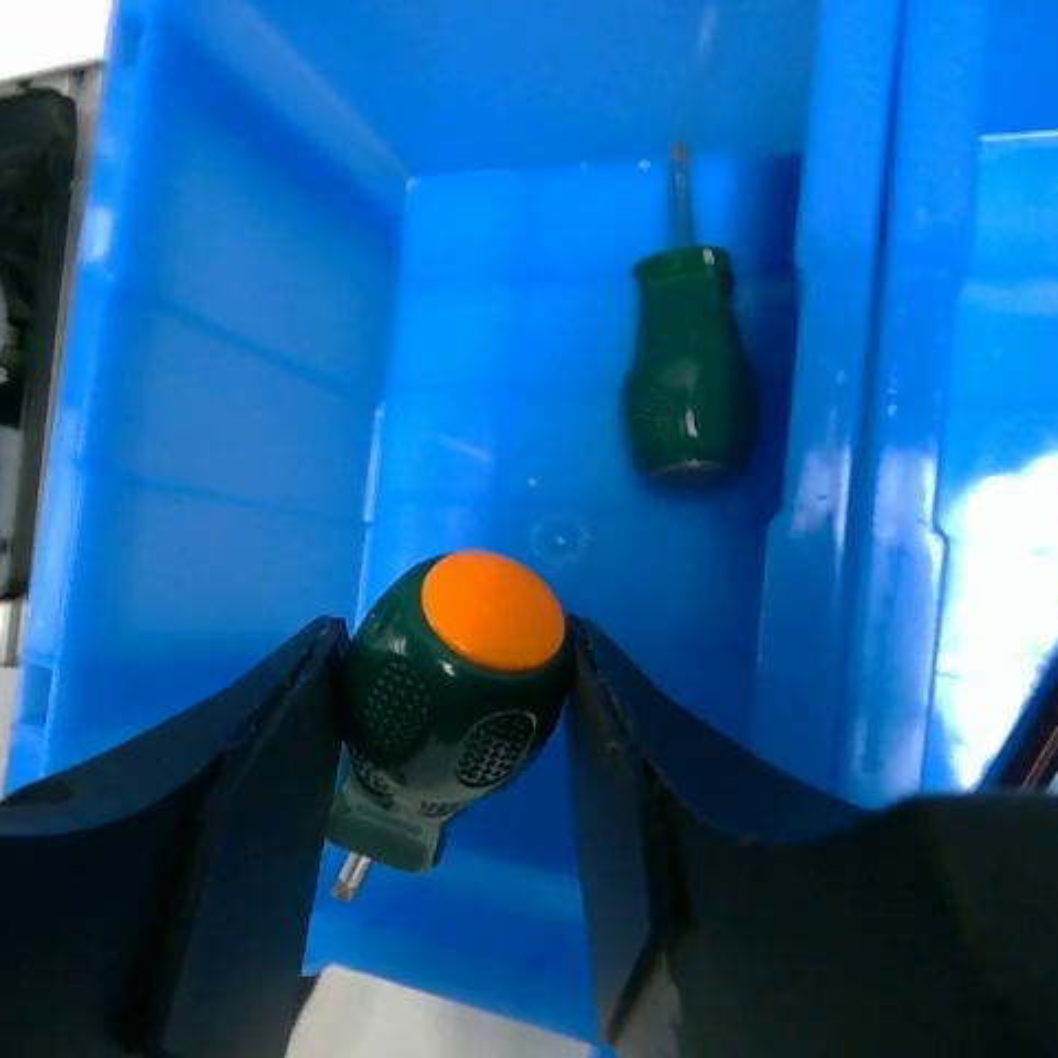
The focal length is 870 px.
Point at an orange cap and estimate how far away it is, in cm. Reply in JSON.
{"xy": [488, 616], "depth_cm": 12.7}
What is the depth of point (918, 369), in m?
0.115
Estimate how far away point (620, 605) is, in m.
0.237
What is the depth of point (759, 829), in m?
0.062
